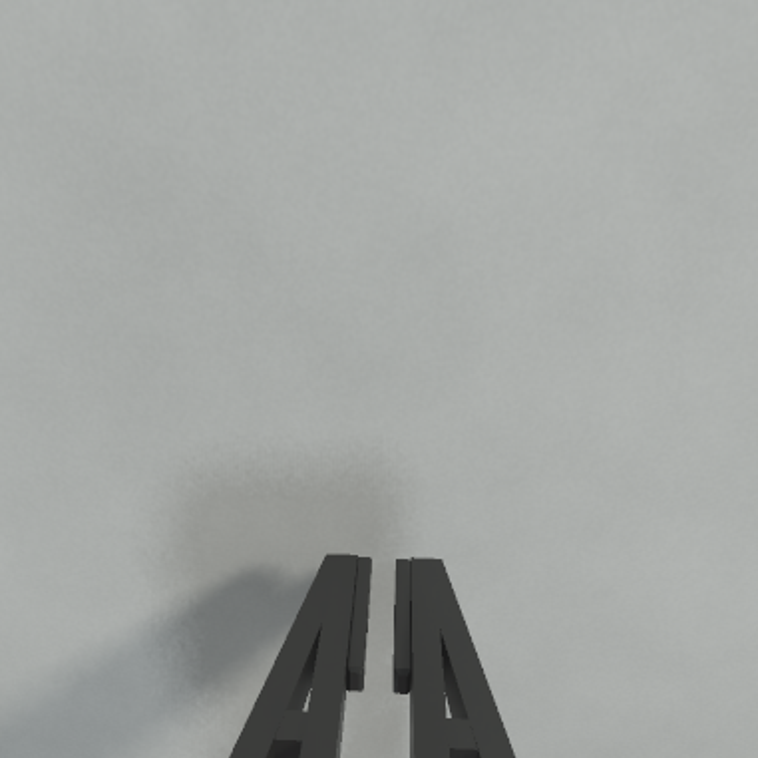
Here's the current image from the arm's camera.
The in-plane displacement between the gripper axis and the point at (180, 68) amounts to 2.4 cm left and 6.4 cm up.
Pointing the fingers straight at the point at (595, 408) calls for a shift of 3.1 cm right and 2.0 cm up.
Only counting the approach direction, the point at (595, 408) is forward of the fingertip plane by 1.2 cm.
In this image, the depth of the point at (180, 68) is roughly 7.6 cm.
